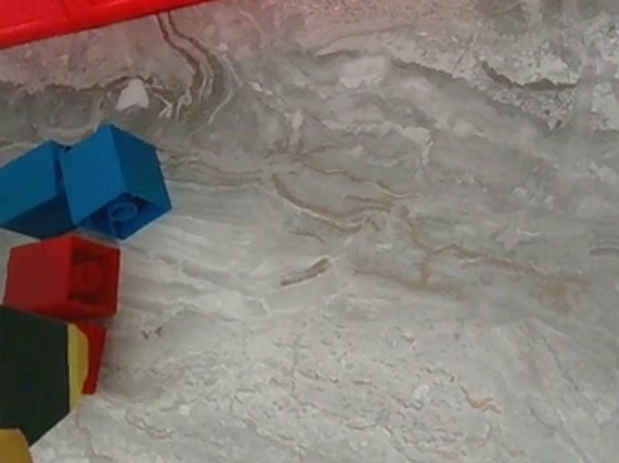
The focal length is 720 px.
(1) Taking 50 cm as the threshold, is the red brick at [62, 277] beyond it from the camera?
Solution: no
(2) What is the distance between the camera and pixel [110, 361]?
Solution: 34.1 cm
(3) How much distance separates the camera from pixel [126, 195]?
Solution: 33.3 cm
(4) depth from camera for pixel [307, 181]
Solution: 31.3 cm
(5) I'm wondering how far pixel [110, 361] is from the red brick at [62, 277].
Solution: 4.6 cm
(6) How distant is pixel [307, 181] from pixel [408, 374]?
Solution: 9.5 cm
